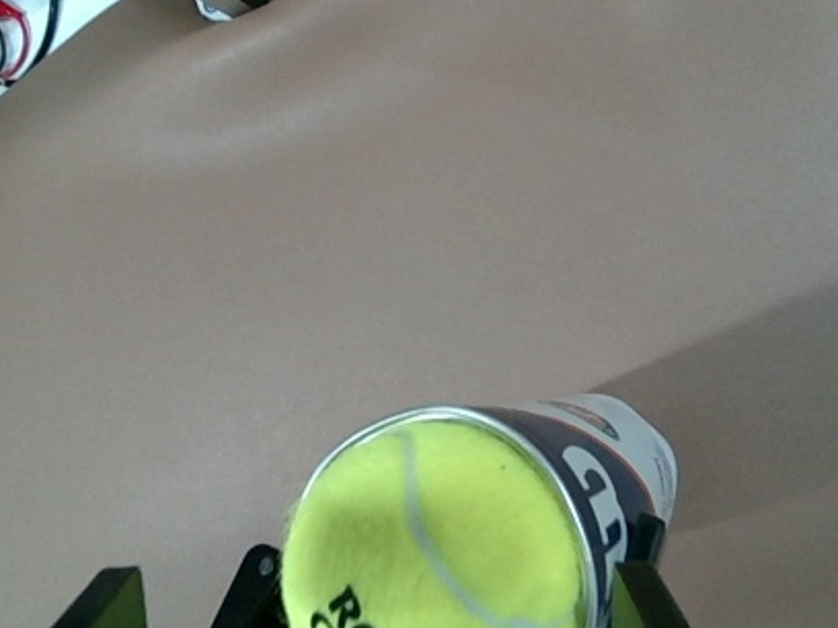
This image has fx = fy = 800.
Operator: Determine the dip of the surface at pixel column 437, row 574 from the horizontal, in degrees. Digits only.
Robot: 27
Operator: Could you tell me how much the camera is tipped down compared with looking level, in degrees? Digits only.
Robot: 69
